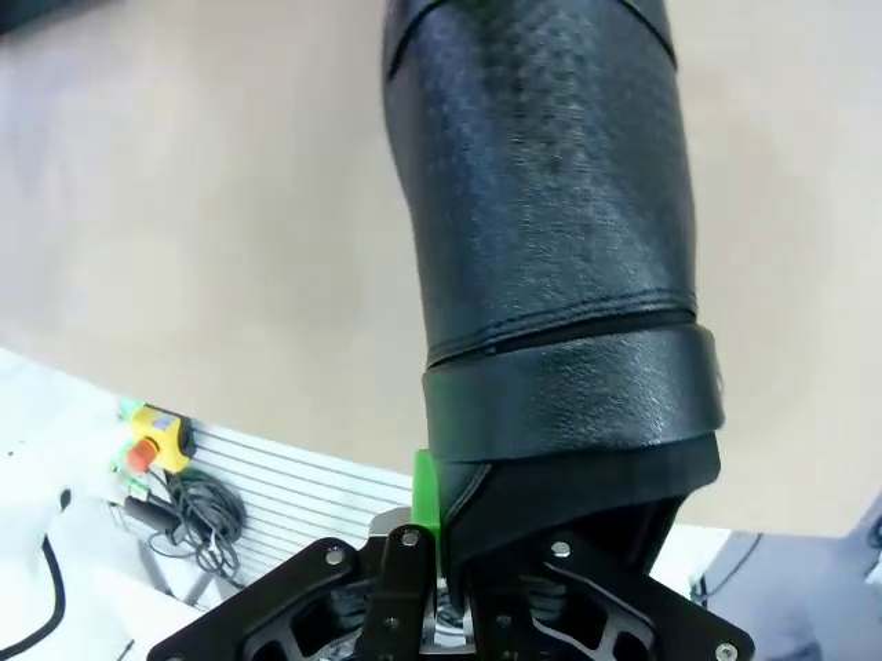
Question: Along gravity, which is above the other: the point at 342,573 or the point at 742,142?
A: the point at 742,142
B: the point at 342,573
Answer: B

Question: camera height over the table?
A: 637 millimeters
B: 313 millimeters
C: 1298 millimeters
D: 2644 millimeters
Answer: B

